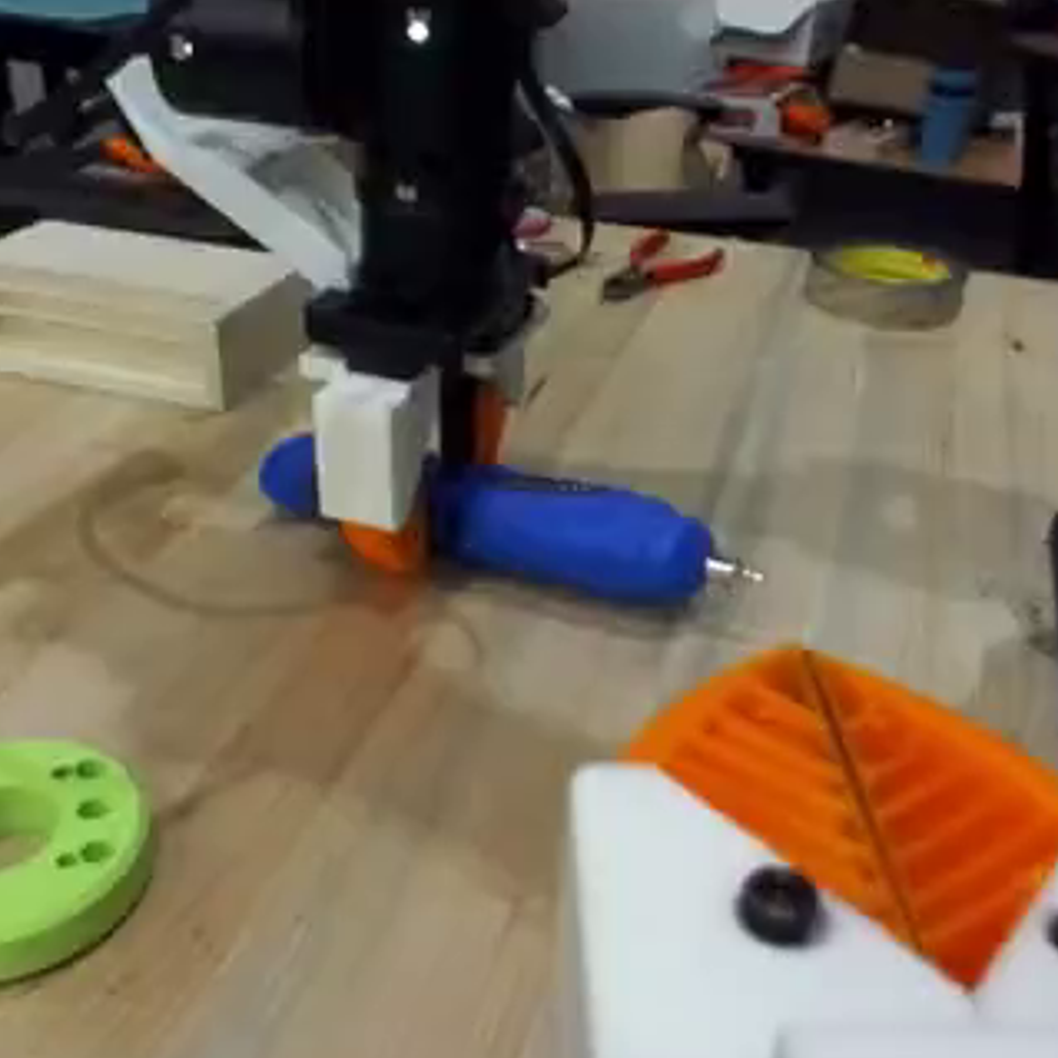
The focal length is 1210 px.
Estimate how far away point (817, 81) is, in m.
1.99
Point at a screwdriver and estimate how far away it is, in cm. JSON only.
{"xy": [595, 538], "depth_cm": 48.5}
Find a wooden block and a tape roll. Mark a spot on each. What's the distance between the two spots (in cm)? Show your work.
Wooden block: at (94, 306), depth: about 66.0 cm
Tape roll: at (890, 286), depth: about 79.4 cm
Gap in the image plane: about 47.9 cm
Depth gap = 79.4 - 66.0 = 13.4 cm
Straight-line distance = sqrt(gap in the image plane^2 + depth gap^2) = sqrt(47.9^2 + 13.4^2) = 49.7 cm
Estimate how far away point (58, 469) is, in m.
0.59
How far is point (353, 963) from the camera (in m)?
0.35
